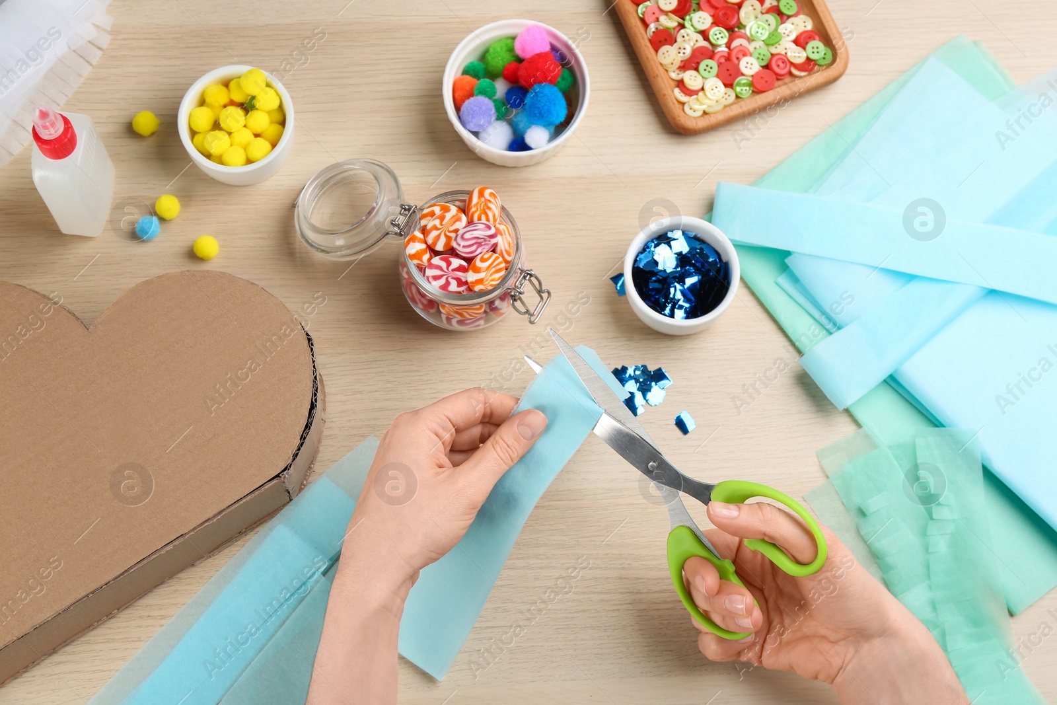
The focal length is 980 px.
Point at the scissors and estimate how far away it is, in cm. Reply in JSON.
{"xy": [676, 484], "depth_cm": 53.0}
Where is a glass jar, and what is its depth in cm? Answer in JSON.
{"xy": [383, 217], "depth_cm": 60.0}
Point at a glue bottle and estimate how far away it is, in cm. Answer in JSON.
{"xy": [72, 170], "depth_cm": 58.7}
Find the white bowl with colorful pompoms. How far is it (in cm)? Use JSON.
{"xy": [528, 77], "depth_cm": 60.5}
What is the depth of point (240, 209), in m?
0.625
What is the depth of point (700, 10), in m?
0.642
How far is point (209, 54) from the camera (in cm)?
64.5
